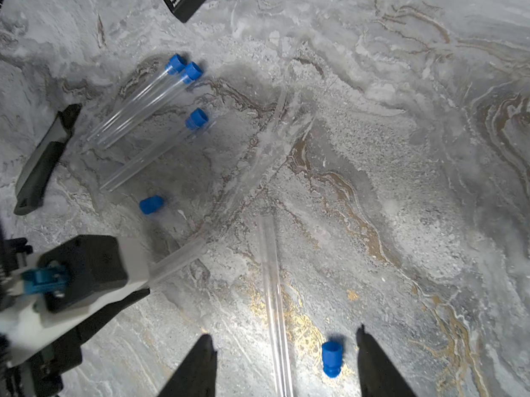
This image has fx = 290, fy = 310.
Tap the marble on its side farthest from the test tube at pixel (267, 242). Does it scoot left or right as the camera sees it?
left

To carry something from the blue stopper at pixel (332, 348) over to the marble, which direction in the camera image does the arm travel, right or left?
right

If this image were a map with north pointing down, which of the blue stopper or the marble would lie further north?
the blue stopper

